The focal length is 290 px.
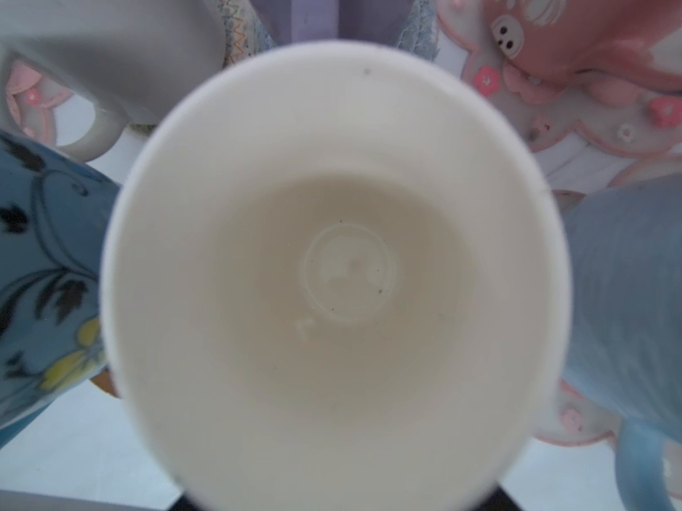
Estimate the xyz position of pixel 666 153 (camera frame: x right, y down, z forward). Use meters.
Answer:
(0.168, -0.049, 0.145)

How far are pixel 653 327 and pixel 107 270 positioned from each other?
0.453 feet

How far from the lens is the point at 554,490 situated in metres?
0.15

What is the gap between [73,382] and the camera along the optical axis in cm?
7.9

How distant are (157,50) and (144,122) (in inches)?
2.11

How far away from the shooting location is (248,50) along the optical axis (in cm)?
16.0

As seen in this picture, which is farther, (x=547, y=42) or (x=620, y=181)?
(x=620, y=181)

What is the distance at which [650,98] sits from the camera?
0.15 metres

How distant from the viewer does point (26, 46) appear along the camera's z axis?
94 mm

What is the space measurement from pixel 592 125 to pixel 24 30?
0.24 metres

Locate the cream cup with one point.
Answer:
(342,265)

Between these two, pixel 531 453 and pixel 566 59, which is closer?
pixel 566 59

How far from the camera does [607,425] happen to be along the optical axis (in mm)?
145

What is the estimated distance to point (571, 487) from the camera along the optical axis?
0.15m

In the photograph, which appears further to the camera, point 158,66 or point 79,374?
point 158,66

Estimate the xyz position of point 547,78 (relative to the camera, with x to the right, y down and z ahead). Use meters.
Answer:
(0.107, -0.086, 0.144)

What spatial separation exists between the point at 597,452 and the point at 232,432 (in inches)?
7.12

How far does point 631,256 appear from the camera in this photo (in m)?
0.09
